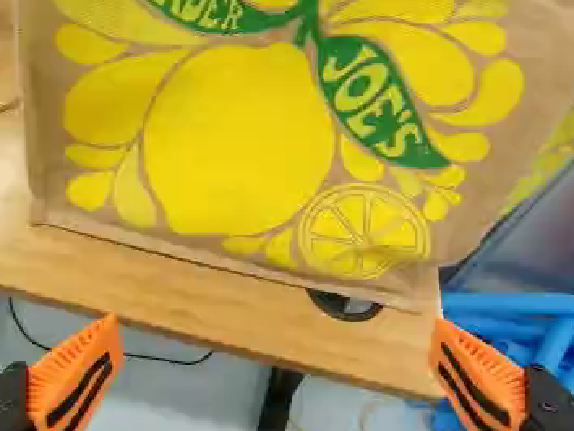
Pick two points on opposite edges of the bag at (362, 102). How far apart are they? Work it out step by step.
Actual span ≈ 43.1 cm
Edge pixels: (15, 5), (566, 160)
Span in the image = sqrt((566 - 15)^2 + (160 - 5)^2) = 572 px
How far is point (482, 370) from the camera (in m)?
0.14
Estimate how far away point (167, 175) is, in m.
0.38
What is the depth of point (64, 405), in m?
0.13
